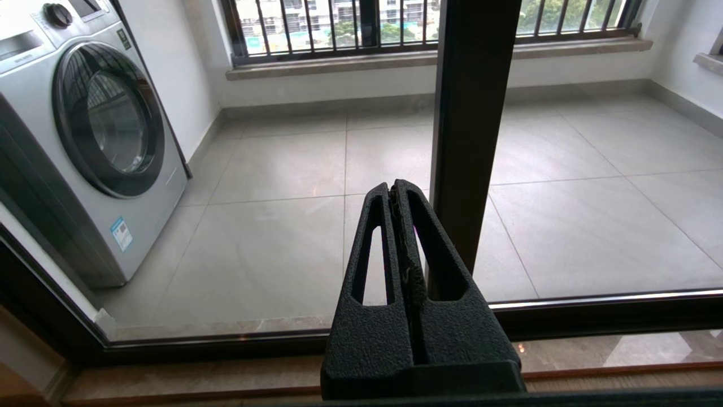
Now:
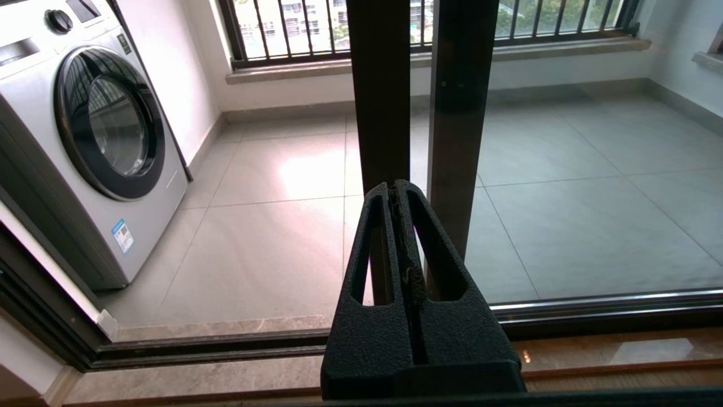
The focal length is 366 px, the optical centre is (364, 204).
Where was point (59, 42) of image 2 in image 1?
[58, 37]
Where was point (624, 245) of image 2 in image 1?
[624, 246]
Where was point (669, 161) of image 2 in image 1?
[669, 162]
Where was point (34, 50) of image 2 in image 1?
[32, 44]
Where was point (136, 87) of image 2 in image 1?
[136, 83]
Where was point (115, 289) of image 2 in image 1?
[114, 287]
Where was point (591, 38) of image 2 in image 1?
[592, 38]
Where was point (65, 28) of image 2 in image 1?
[64, 23]
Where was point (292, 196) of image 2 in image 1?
[292, 195]
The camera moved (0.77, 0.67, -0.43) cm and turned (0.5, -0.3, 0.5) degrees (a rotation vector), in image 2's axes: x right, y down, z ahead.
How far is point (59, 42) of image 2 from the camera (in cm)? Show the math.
Same point in image 1: (58, 37)
Lens distortion: small
Corrected for the turn = (58, 37) rotated by (-0.5, 0.3, -0.5) degrees = (61, 44)
Parallax in x = 61 - 59 = 2 px, too small to triangulate
Depth ≈ 99.5 cm
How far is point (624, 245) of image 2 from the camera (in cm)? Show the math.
Same point in image 1: (624, 246)
Lens distortion: small
Corrected for the turn = (624, 246) rotated by (-0.5, 0.3, -0.5) degrees = (628, 247)
Parallax in x = 628 - 624 = 4 px, too small to triangulate
Depth ≈ 128.9 cm
